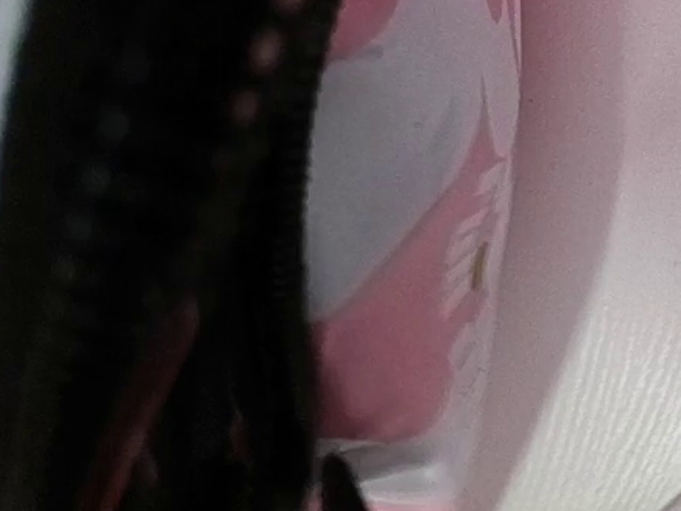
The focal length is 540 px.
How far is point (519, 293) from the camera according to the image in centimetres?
19.0

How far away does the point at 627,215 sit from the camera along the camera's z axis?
15.4 cm

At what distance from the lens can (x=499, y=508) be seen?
20.4cm

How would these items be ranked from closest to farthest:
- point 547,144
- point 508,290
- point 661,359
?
1. point 661,359
2. point 547,144
3. point 508,290

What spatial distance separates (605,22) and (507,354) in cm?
12.3

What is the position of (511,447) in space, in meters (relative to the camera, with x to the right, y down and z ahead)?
(0.069, 0.077, 0.198)

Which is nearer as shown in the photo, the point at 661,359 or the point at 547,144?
the point at 661,359

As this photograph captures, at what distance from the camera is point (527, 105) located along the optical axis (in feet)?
0.578

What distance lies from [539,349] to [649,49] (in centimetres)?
10.9

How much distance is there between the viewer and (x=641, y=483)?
0.510 ft

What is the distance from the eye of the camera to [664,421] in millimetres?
149

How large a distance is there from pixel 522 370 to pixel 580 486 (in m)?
0.051

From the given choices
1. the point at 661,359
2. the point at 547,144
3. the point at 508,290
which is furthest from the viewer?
the point at 508,290

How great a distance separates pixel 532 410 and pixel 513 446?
19 mm

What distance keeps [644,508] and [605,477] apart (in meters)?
0.019

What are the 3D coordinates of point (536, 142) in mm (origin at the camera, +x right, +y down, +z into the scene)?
(69, -38, 176)

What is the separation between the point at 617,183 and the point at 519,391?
0.085 meters

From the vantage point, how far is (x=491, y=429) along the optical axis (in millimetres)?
206

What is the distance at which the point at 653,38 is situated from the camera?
0.448 ft

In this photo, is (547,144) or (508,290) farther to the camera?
(508,290)

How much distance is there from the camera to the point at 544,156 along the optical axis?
0.573ft

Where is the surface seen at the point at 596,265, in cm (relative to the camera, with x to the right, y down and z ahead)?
(8.5, 0.4, 16.5)
